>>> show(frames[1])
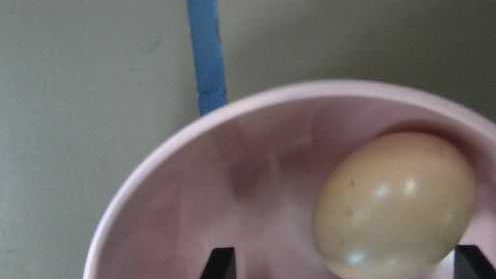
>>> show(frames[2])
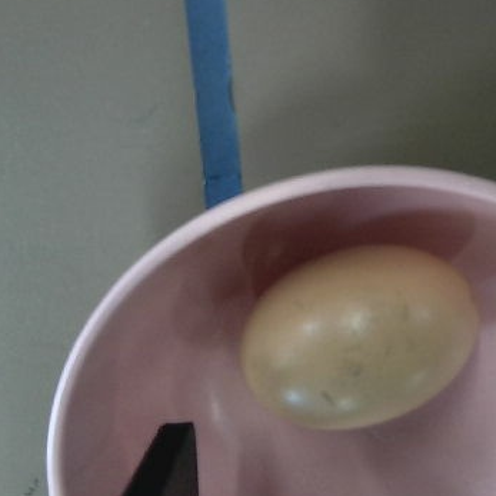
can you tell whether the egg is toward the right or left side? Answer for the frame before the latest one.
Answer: right
